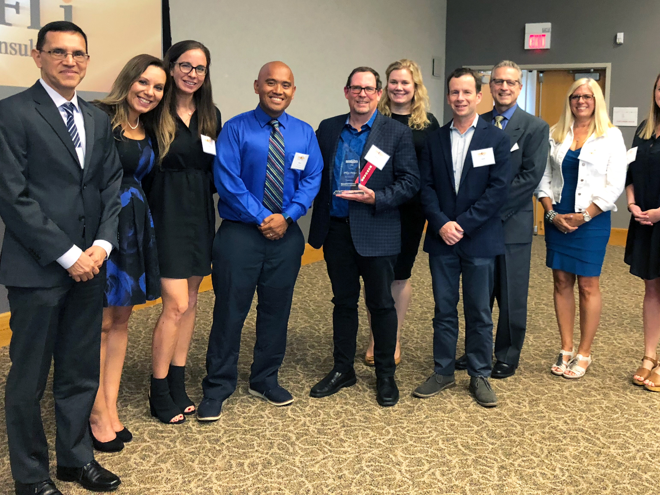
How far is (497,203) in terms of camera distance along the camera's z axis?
295 centimetres

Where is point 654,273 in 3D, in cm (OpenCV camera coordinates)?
(170, 14, 316)

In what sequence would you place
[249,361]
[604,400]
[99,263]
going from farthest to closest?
[249,361] > [604,400] > [99,263]

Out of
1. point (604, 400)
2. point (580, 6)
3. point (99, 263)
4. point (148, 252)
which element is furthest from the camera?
point (580, 6)

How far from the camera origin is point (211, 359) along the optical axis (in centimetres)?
291

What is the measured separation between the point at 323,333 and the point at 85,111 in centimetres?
248

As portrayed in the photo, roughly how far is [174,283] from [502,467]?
1589 mm

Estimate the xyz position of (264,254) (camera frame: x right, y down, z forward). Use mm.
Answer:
(-308, 35, 2888)

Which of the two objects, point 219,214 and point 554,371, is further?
point 554,371

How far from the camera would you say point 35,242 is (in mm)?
1981

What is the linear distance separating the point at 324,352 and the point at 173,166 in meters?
1.68

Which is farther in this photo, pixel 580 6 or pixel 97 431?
pixel 580 6

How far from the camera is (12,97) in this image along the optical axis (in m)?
1.99

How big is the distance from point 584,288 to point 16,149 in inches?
112

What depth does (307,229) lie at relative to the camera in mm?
6692

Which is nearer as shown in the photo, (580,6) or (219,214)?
(219,214)

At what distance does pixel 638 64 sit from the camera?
7916 mm

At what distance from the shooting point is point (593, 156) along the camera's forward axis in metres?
3.19

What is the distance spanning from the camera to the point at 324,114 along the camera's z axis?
6781 millimetres

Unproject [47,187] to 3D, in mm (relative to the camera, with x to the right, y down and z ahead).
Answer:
(-927, -198, 2030)

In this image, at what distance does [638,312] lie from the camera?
15.5ft

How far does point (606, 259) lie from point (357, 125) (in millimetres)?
4904

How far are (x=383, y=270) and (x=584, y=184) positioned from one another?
1209mm
